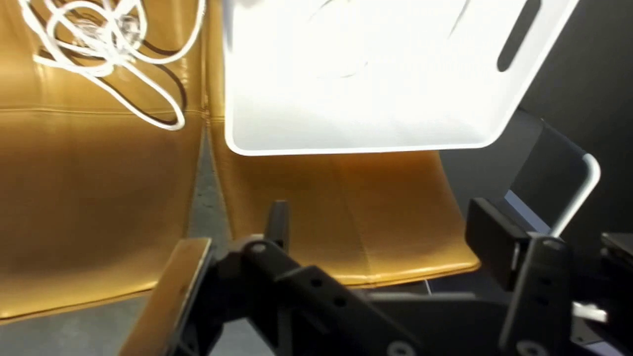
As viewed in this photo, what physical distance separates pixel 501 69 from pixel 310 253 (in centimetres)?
38.2

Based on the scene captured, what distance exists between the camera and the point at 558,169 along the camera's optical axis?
47.79 inches

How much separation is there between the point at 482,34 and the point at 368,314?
1.858 feet

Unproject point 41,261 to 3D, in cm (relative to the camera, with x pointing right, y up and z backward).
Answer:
(-27.7, -8.5, -36.6)

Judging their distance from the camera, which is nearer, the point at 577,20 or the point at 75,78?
the point at 75,78

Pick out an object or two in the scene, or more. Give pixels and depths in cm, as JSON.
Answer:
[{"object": "tan chair backrest", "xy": [346, 212], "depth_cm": 53.0}]

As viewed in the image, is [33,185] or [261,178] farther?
[261,178]

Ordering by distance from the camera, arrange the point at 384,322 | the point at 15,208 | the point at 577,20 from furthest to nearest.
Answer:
the point at 577,20, the point at 15,208, the point at 384,322

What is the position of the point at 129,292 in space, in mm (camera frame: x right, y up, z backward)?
(-186, -114, -362)

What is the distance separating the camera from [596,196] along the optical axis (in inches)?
98.93

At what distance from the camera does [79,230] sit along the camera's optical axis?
396 mm

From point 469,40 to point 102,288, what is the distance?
1.922 ft

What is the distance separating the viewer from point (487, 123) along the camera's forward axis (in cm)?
53.1

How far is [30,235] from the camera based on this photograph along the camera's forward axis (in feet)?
1.251

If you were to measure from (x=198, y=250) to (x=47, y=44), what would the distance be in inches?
19.04

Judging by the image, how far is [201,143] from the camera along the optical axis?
0.502m

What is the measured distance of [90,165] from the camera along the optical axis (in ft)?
1.491

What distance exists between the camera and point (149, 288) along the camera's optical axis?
14.40 inches
